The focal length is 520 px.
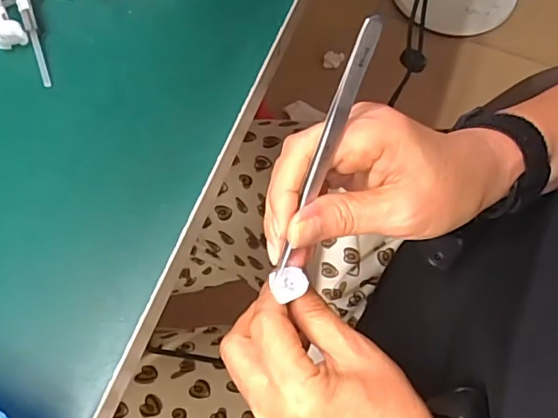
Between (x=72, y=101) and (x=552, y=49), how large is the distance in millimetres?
1192

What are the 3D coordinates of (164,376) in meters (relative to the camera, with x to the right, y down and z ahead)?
(-0.098, 0.143, 0.439)

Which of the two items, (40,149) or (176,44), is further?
(176,44)

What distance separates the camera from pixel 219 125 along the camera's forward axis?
26.2cm

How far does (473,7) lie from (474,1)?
14 millimetres

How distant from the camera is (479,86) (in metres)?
1.136

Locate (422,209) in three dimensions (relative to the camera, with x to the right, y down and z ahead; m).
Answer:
(0.069, 0.000, 0.245)

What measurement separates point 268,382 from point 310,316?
0.141 ft

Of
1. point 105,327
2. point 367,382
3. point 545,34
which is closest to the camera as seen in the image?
point 105,327

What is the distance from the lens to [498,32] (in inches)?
45.09

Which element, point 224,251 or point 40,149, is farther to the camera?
point 224,251

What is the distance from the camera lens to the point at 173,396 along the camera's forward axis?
0.426 metres

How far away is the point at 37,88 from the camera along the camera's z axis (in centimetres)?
26.8

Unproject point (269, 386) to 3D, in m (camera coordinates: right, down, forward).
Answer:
(-0.004, 0.084, 0.241)

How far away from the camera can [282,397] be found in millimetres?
231

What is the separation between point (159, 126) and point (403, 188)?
0.126m

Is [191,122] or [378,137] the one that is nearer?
[378,137]

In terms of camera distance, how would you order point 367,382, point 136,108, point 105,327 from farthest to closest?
point 136,108
point 367,382
point 105,327

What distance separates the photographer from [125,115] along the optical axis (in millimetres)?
265

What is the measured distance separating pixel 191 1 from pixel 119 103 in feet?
0.242

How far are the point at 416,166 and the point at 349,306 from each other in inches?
8.53

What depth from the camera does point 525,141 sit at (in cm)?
28.4

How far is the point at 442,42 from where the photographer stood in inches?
43.25
